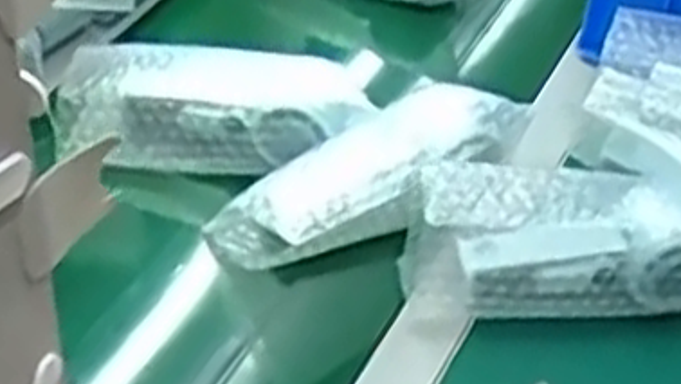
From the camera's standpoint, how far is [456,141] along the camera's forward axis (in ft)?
2.65

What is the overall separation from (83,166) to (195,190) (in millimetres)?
580

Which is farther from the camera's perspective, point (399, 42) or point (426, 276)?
point (399, 42)

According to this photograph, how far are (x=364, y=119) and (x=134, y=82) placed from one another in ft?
0.56

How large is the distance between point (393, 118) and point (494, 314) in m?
0.15

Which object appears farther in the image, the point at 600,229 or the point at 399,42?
the point at 399,42

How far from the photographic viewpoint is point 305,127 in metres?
0.82

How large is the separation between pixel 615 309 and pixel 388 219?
145 millimetres

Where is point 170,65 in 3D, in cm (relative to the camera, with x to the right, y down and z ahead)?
(-11.4, -8.5, 85.6)

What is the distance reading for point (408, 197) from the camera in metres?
0.75

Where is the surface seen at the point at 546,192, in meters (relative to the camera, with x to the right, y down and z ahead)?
(0.119, 0.000, 0.727)

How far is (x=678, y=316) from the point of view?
0.75 metres

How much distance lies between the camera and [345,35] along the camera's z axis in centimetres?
105.1

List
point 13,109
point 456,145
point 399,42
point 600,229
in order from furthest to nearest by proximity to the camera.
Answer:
point 399,42 → point 456,145 → point 600,229 → point 13,109

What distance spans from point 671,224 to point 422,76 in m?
0.37

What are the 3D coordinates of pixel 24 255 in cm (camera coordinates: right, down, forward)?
(-6.7, 1.3, 27.3)

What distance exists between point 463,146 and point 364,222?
94 mm

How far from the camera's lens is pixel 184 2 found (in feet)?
3.53

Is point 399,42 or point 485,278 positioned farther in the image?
point 399,42

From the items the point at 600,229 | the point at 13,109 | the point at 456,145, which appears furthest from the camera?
the point at 456,145

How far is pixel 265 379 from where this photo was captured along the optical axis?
746mm

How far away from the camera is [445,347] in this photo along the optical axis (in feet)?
2.45

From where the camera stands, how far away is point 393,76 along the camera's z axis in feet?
3.50
